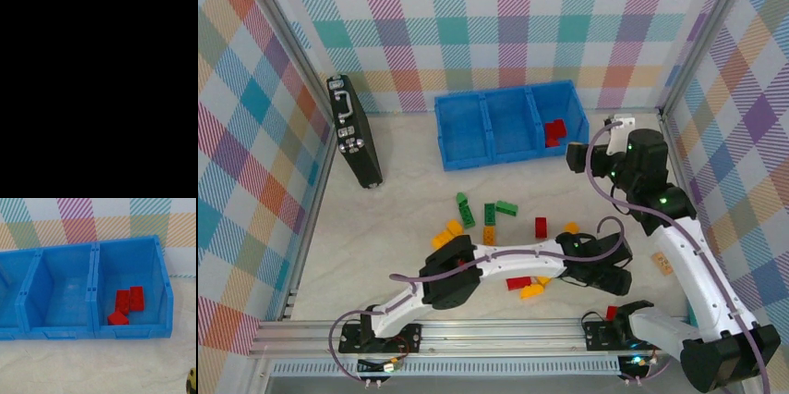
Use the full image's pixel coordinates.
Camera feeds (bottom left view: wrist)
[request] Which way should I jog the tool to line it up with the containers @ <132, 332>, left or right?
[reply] Right.
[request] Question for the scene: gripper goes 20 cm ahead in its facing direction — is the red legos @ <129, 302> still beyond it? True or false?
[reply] True.
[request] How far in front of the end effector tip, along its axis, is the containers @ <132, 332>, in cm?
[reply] 27.2 cm.
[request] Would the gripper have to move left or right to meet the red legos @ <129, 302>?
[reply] Right.
